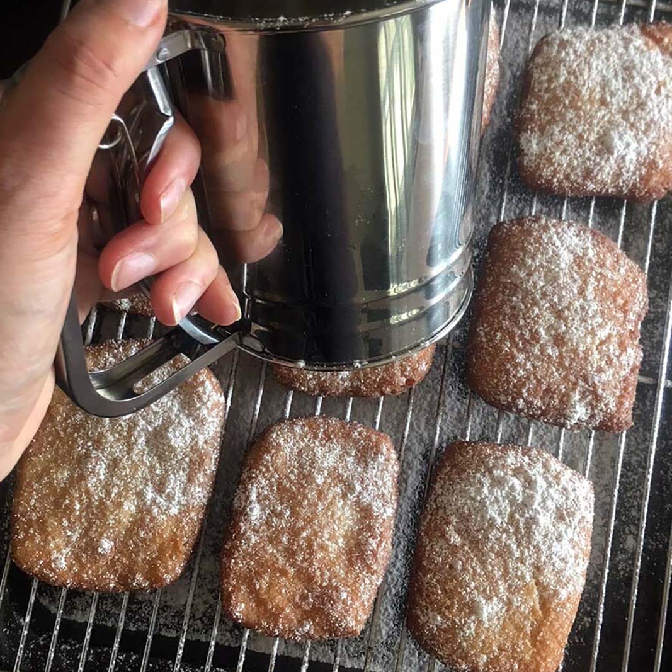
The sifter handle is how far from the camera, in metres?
0.335 m
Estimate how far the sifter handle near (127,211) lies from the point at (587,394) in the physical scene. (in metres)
0.178 m
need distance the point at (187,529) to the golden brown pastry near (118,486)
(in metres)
0.028 m
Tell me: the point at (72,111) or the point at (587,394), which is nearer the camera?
the point at (72,111)
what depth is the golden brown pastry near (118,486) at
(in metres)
0.418 m
